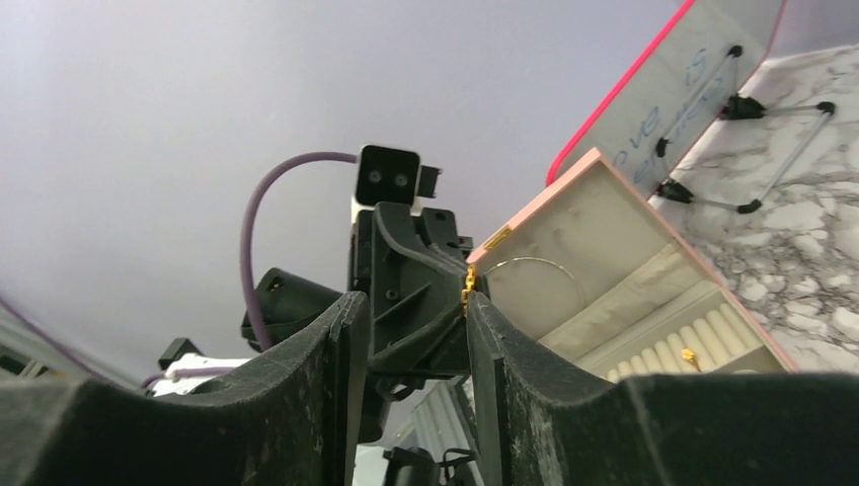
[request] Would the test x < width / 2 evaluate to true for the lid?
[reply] no
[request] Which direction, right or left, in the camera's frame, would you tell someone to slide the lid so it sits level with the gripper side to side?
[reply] left
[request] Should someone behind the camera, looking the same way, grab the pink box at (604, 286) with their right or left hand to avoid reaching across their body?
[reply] right
